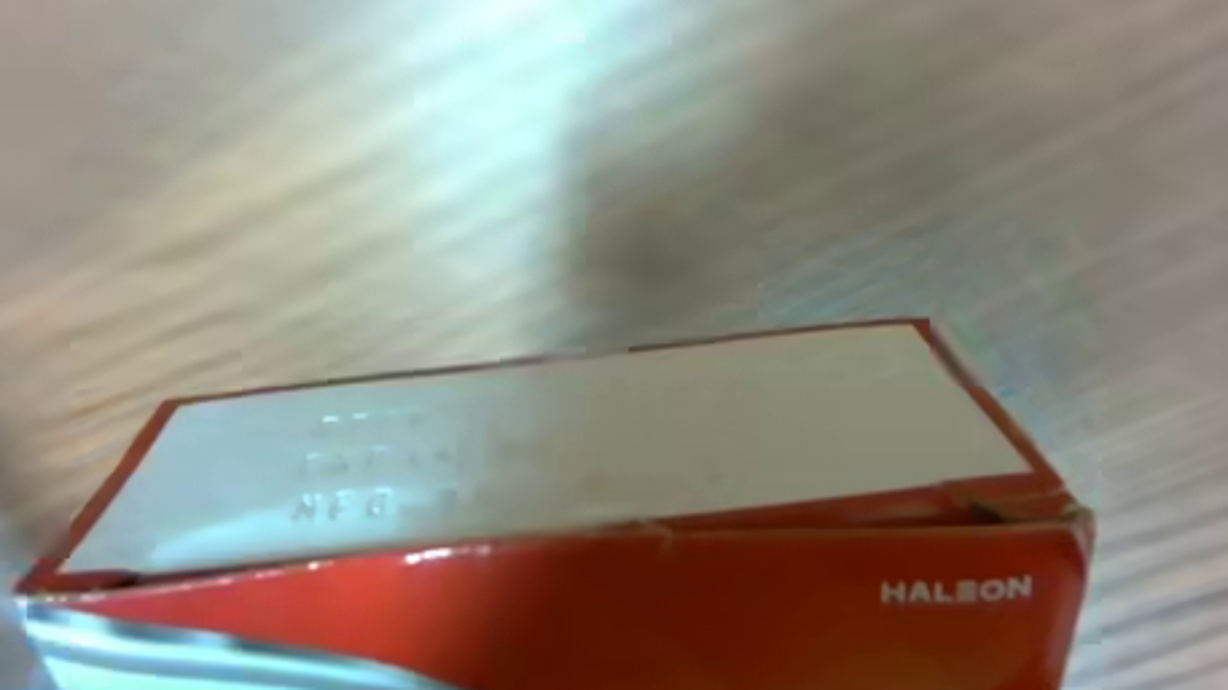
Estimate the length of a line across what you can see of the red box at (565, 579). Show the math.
True span ≈ 7.3 cm
Endpoints: (25, 579), (1084, 579)
Apparent span = 1084 − 25 = 1059 px
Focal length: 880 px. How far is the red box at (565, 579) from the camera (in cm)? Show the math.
Depth = focal length × true span ÷ apparent span = 880 × 7.3 ÷ 1059 = 6.1 cm
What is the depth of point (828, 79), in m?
0.163
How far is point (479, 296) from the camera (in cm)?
18.8
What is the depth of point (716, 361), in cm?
7.8
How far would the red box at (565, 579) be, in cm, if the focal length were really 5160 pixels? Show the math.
Depth = focal length × true span ÷ apparent span = 5160 × 7.3 ÷ 1059 = 35.6 cm
